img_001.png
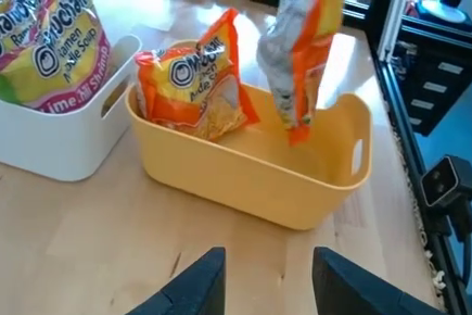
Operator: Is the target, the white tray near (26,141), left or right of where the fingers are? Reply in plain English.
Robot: Left, no doubt.
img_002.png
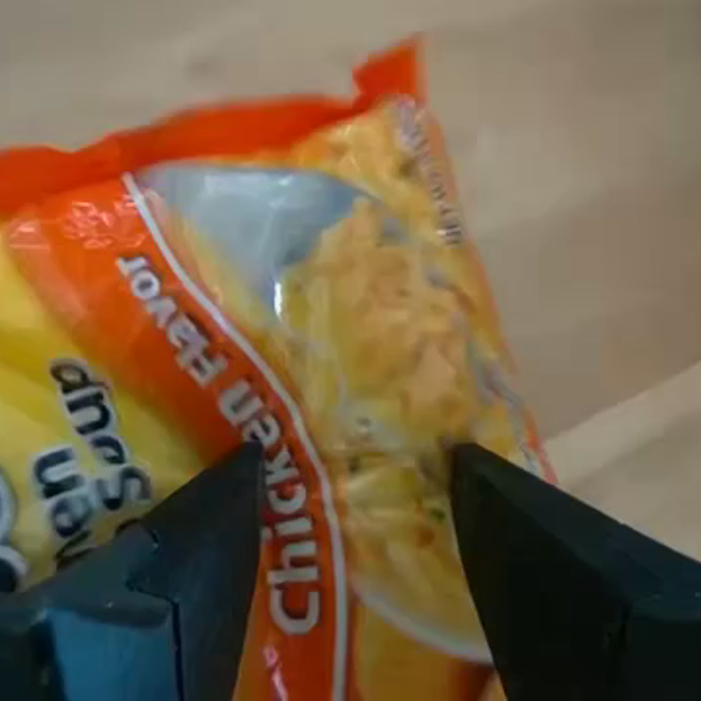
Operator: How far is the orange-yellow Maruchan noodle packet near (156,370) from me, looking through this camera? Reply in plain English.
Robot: About 10.4 cm from the camera.
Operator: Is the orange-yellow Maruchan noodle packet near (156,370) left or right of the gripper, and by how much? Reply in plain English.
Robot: From here, 3.3 cm to the left.
